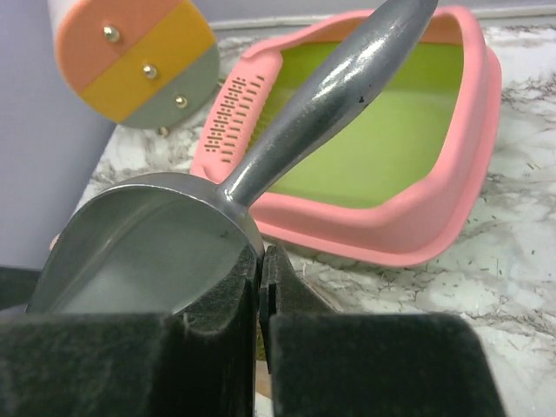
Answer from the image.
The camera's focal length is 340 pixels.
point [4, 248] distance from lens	65.5cm
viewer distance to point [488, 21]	47.3cm
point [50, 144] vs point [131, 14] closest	Point [131, 14]
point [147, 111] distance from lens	59.1cm
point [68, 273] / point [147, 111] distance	49.2cm
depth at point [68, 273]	16.1cm
